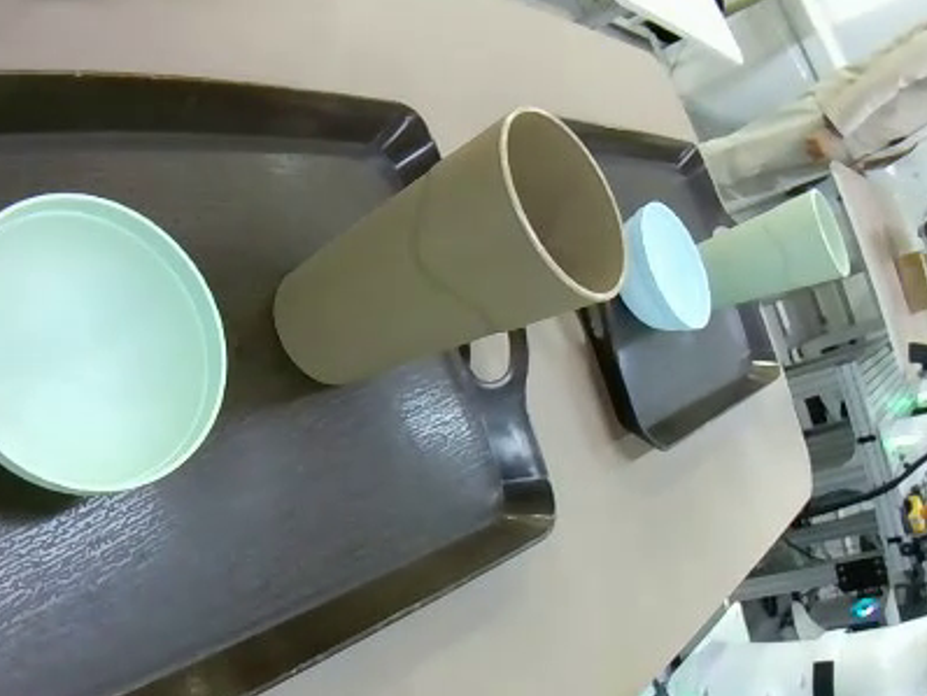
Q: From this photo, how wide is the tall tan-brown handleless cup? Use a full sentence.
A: The width across the tall tan-brown handleless cup works out to 75 mm.
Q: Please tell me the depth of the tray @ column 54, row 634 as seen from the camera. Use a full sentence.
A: The scene depth at the tray @ column 54, row 634 is 313 mm.
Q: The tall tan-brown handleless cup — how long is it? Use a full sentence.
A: The longest measurement of the tall tan-brown handleless cup is around 179 mm.
